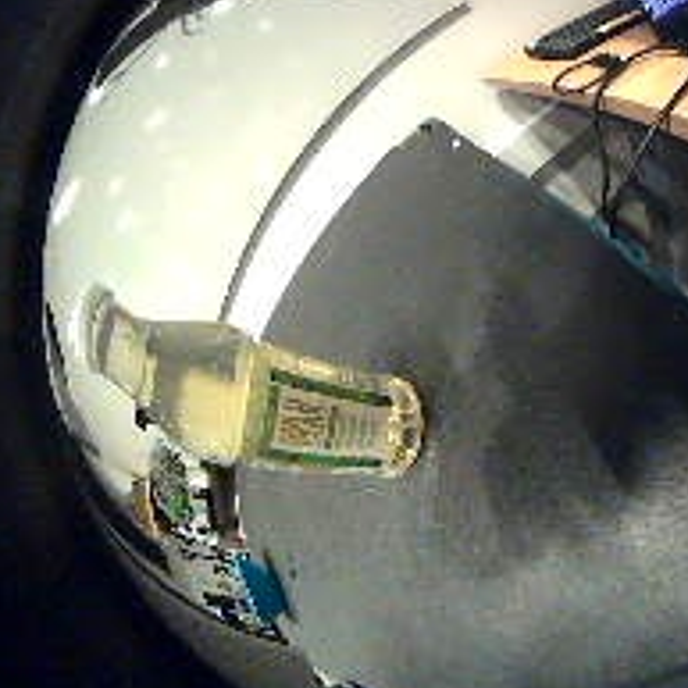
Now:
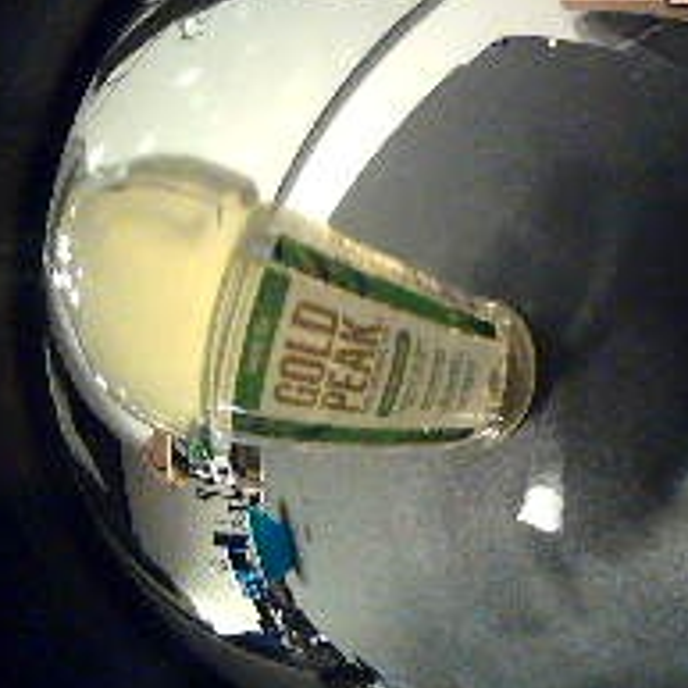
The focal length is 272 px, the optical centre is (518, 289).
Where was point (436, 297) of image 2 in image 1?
[352, 386]
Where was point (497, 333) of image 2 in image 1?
[392, 400]
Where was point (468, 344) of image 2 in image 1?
[372, 410]
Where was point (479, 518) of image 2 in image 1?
[403, 523]
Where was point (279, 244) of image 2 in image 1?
[273, 372]
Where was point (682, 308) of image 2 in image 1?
[497, 380]
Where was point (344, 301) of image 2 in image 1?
[303, 395]
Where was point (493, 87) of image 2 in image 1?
[412, 184]
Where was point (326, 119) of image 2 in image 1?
[279, 198]
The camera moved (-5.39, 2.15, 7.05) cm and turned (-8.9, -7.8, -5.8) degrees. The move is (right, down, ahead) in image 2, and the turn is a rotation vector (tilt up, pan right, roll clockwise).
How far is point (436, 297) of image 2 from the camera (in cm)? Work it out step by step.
In image 1: (352, 386)
Lens distortion: too large to triangulate
Estimated depth: about 8.1 cm
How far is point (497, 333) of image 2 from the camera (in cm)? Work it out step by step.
In image 1: (392, 400)
Lens distortion: too large to triangulate
Estimated depth: about 10.0 cm
